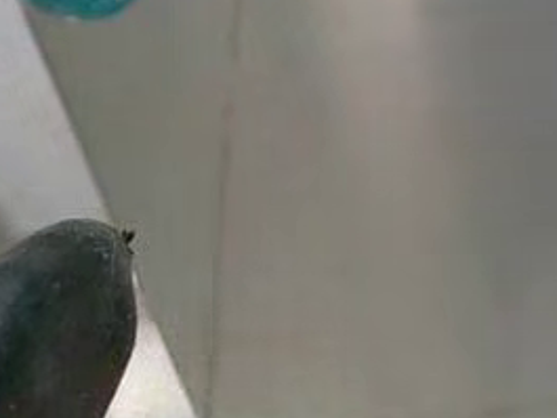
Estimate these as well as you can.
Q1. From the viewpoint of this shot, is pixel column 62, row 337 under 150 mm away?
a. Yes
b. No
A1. a

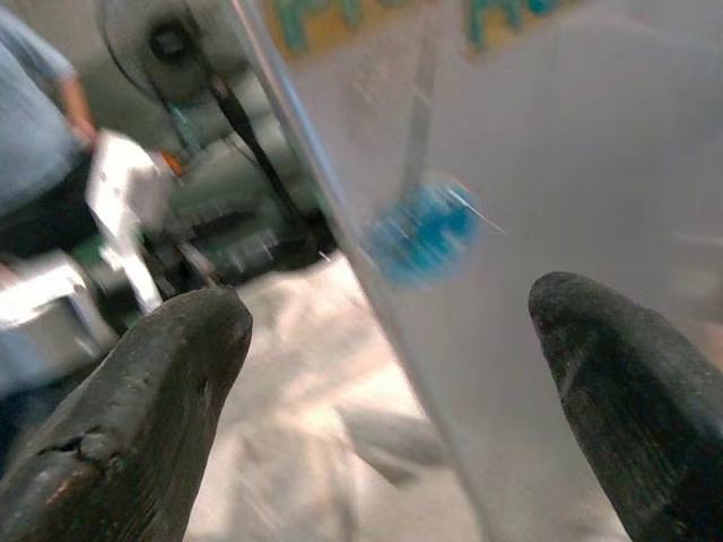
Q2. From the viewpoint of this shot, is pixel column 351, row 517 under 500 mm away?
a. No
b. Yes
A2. a

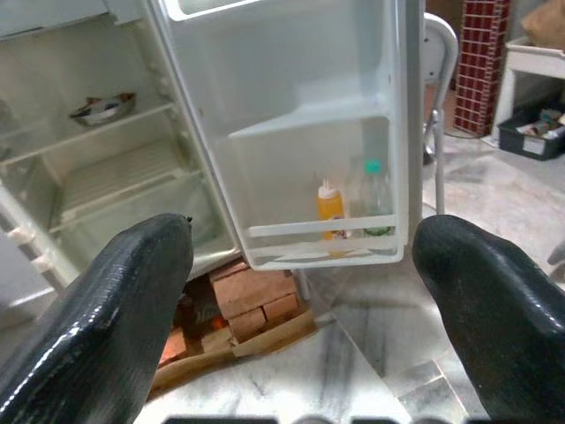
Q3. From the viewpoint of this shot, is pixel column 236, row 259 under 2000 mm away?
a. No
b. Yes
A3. b

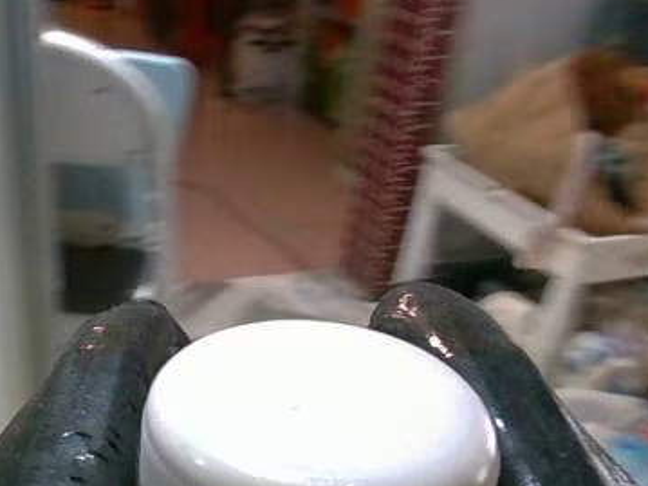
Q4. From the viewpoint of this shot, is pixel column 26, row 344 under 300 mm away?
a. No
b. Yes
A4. a

